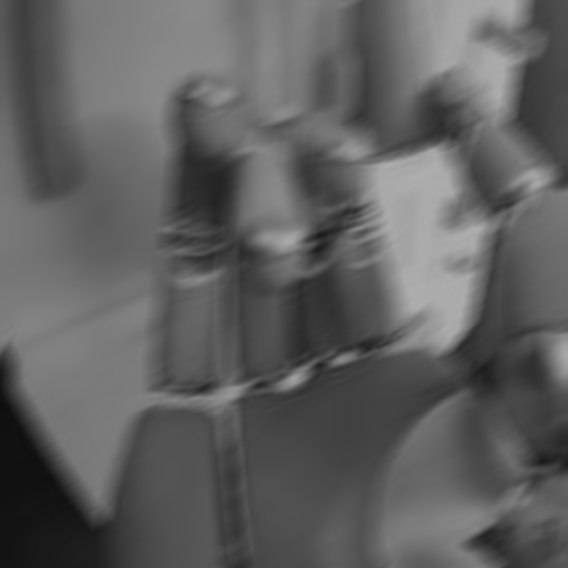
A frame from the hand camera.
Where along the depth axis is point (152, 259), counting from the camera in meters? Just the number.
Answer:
0.138
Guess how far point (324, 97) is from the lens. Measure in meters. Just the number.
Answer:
0.140
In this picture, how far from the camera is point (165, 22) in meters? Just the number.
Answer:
0.101
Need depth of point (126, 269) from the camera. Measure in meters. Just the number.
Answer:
0.134
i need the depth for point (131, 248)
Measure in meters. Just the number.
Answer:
0.132
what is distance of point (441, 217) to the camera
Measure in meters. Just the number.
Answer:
0.247
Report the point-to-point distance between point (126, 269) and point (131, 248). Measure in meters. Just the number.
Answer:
0.007
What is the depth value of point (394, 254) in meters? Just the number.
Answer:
0.228
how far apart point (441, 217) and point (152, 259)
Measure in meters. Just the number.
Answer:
0.205
